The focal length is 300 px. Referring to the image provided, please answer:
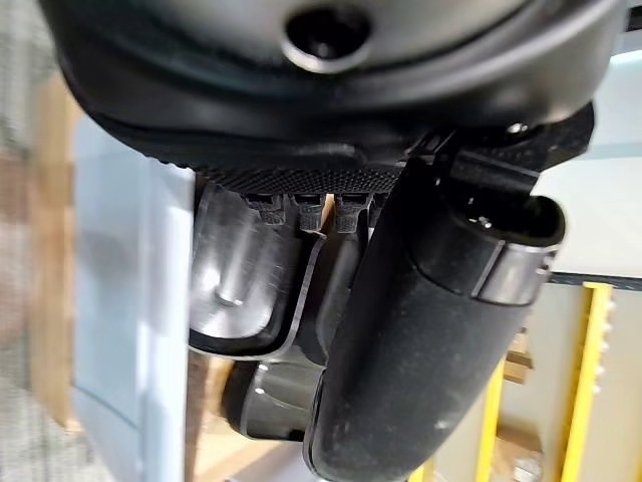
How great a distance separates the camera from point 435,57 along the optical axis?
4.7 cm

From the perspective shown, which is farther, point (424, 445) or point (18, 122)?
point (18, 122)

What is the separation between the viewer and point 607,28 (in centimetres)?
4.2

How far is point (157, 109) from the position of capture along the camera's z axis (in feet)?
0.17

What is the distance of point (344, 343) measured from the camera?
80 millimetres

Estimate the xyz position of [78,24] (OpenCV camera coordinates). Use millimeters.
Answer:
(-35, -31, 40)

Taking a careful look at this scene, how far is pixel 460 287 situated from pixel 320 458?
0.07 meters

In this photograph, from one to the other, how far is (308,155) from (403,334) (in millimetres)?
45

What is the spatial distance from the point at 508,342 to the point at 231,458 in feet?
1.34

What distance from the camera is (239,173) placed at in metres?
0.08

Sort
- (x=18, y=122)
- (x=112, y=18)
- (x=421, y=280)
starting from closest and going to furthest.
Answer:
(x=112, y=18) < (x=421, y=280) < (x=18, y=122)

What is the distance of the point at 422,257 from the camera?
62 mm

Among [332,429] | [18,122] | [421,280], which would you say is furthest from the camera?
[18,122]

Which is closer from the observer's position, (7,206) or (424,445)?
(424,445)

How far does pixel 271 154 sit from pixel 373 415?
6.8 cm

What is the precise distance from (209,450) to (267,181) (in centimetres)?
38.0

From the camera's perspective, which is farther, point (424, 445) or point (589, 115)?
point (424, 445)

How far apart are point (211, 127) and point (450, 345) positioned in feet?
0.22

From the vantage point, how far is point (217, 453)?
1.161 feet

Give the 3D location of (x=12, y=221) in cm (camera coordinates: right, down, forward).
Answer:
(-49.4, -5.0, 45.3)

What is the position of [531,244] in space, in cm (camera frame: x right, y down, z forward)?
(3.5, -0.2, 5.6)

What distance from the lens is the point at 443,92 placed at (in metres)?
0.05

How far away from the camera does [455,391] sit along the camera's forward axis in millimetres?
72
